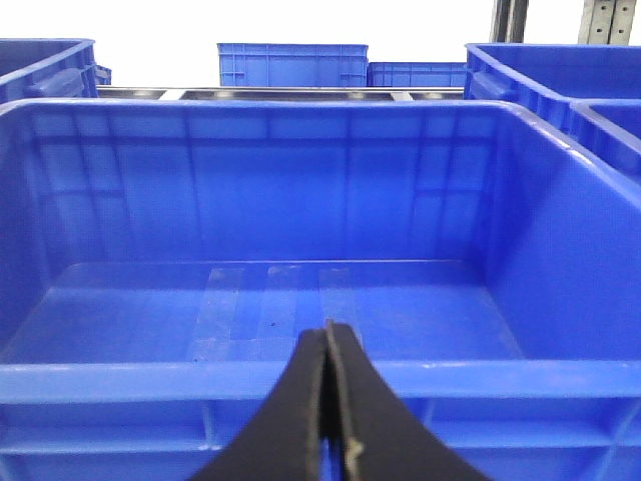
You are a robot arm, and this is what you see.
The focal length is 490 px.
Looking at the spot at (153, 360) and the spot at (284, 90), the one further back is the spot at (284, 90).
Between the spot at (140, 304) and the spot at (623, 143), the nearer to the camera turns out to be the spot at (623, 143).
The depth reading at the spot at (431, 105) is 40.6 cm.
